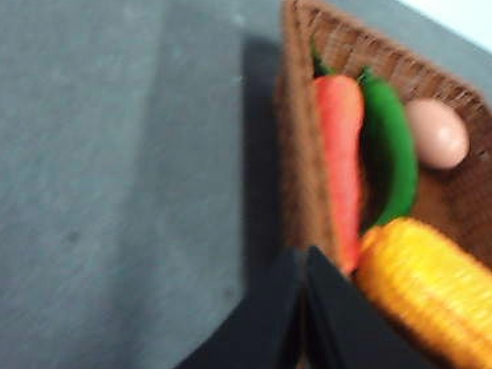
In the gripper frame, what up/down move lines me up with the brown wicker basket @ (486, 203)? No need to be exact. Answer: Down by 13 centimeters.
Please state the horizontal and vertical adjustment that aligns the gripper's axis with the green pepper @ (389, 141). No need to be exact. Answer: Right by 5 centimeters and down by 8 centimeters.
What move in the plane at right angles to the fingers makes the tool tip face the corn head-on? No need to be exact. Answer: Right by 7 centimeters and down by 11 centimeters.
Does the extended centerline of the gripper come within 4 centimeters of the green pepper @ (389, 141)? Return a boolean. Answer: False
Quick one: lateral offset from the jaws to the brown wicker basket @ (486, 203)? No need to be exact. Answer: Right by 13 centimeters.
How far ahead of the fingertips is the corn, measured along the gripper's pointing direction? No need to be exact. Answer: 13 centimeters.
